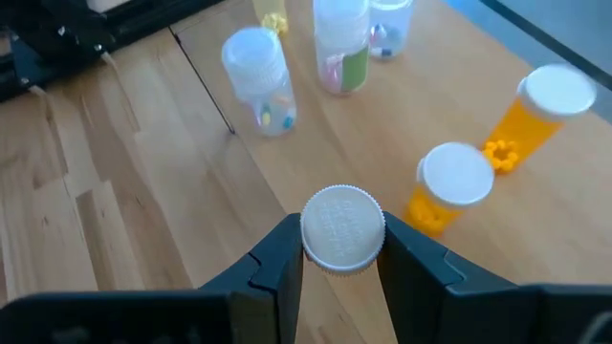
A gripper closing on the ribbed white cap needs an opening of about 2.5 centimeters.
The estimated distance from the ribbed white cap at pixel (342,227) to the green label at pixel (355,70) is 13.6 centimeters.
